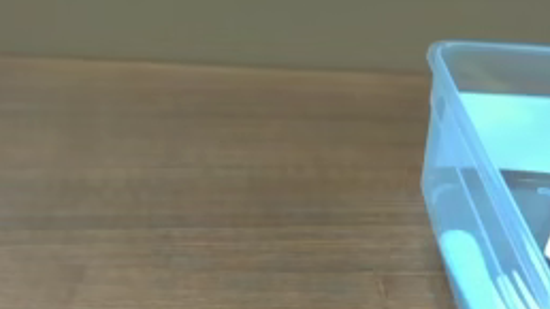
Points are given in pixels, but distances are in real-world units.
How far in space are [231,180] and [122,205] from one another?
0.07m

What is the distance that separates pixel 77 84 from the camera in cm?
57.9

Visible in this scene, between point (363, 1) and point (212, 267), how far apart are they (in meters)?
0.31

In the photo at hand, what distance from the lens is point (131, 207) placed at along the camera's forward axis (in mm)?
433

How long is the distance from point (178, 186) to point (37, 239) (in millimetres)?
96

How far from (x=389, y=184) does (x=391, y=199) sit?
0.02 meters

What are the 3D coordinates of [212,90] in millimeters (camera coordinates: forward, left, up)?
(583, 53, 54)

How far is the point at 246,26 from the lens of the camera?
614 mm

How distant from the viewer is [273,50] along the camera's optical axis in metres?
0.63

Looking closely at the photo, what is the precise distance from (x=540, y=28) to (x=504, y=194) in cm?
38.2

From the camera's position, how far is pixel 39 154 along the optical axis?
1.571 feet

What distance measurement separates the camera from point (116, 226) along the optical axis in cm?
41.5

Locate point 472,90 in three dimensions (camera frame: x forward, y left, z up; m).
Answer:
(0.448, -0.129, 0.042)

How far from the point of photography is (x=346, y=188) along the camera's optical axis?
46.5cm

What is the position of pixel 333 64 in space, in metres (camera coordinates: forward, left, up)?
(0.636, -0.054, 0.083)

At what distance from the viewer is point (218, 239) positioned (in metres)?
0.41

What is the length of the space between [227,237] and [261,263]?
31 mm

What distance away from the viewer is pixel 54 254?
388 mm
